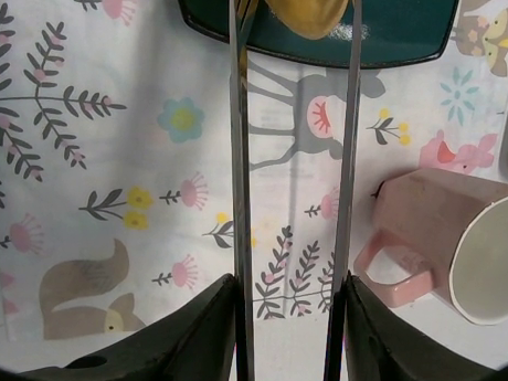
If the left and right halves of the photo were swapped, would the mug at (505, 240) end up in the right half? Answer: no
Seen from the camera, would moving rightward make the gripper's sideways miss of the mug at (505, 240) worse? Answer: no
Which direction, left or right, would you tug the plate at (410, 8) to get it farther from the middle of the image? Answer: right
